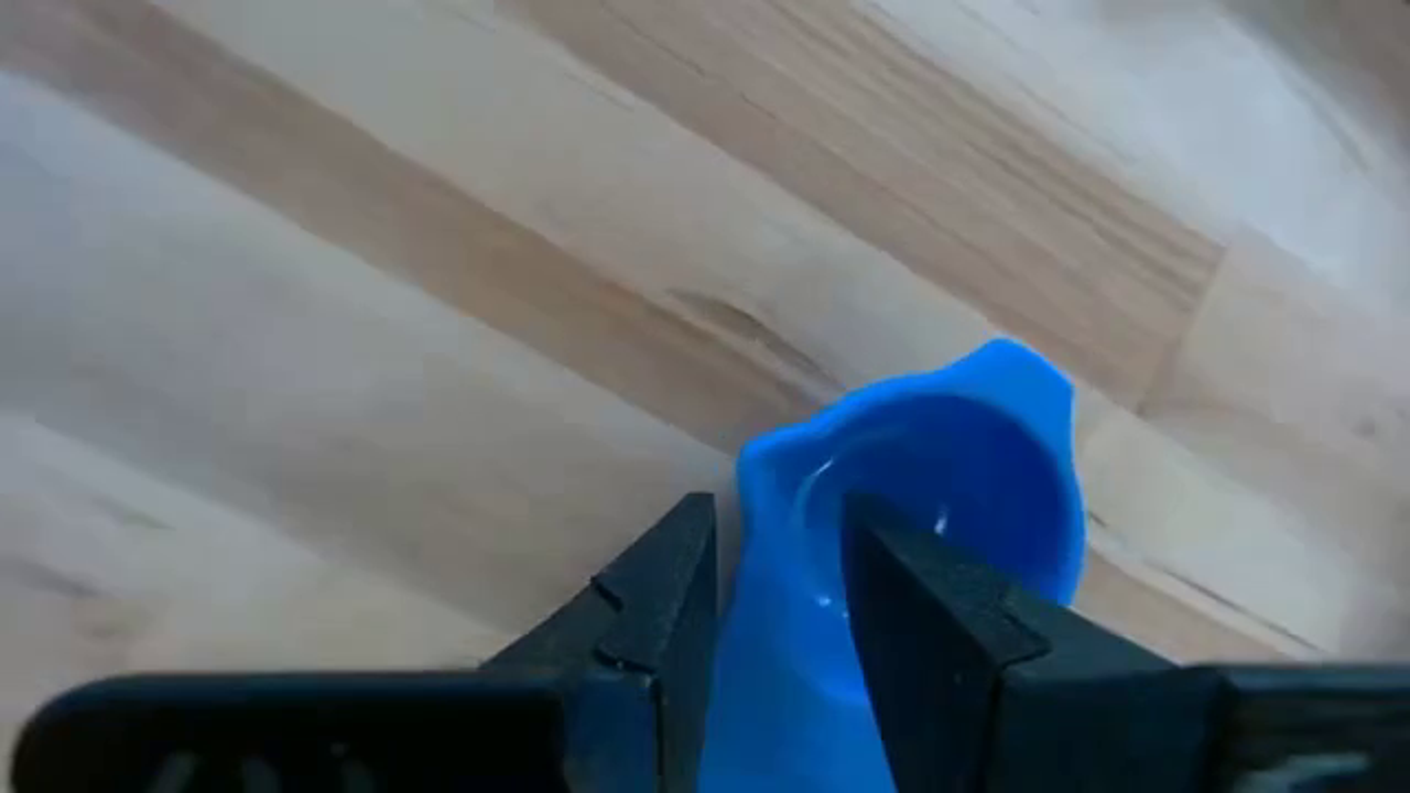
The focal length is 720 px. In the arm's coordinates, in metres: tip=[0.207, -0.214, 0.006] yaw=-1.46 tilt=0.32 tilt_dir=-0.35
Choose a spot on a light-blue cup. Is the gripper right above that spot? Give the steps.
Light-blue cup: pixel (948, 441)
Spot straight below the gripper: (778, 512)
Error right in the image ≈ 0.028 m
Error up in the image ≈ 0.011 m
Image right, in the arm's axes = (cos(yaw), sin(yaw)) = (cos(-1.46), sin(-1.46)) = (0.111, -0.994)
Image up, in the arm's axes = (-sin(yaw), cos(yaw)) = (0.994, 0.111)
Move = error right * image right + error up * image up = 0.028 * (0.111, -0.994) + 0.011 * (0.994, 0.111) = (0.014, -0.027) m
Target = tip + move = (0.207, -0.214) + (0.014, -0.027) = (0.221, -0.241) m
Length of the move = sqrt(0.014^2 + (-0.027)^2) = 0.030 m
Lined up (within 0.02 m)? 0.030 >= 0.02, so no
